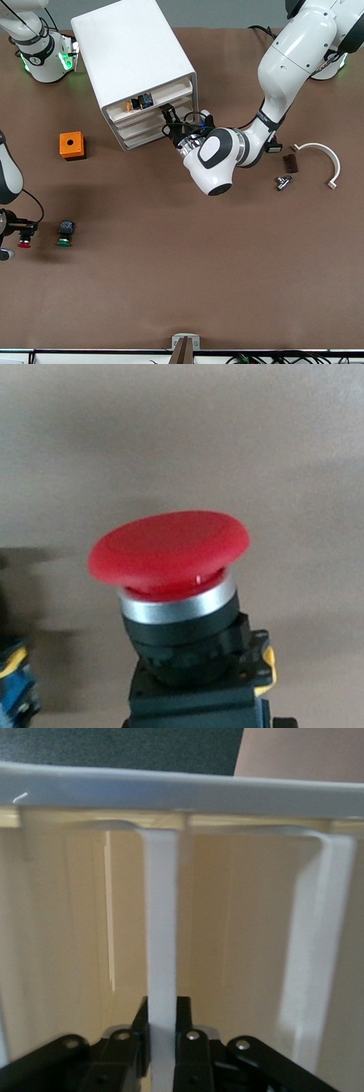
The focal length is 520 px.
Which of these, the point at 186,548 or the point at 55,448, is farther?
the point at 55,448

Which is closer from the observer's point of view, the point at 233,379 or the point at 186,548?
the point at 186,548

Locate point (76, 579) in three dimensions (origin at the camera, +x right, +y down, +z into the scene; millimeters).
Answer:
(-43, 14, 218)

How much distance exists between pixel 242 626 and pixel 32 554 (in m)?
0.115

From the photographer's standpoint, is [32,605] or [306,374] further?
[32,605]

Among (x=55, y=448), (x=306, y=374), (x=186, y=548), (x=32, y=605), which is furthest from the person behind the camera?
(x=32, y=605)

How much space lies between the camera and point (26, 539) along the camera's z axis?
0.706ft

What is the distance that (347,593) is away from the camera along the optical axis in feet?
0.662

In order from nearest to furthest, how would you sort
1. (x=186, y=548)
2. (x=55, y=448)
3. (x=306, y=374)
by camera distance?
1. (x=186, y=548)
2. (x=306, y=374)
3. (x=55, y=448)

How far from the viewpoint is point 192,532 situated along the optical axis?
0.130m

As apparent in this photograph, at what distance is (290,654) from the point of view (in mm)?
214

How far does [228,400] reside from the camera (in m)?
0.186

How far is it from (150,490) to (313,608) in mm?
81

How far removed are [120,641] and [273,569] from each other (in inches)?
2.87

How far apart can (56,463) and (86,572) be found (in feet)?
0.148

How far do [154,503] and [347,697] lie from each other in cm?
11.8

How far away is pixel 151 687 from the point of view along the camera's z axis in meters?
0.132

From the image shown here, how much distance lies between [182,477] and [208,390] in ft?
0.110

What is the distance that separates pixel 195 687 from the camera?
12.8cm

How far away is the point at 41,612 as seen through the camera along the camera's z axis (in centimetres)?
22.5

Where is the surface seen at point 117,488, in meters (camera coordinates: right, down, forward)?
(-0.024, -0.022, 0.202)

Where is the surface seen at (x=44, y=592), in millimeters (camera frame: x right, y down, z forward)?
(-56, 19, 222)

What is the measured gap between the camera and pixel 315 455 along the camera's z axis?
0.187 m
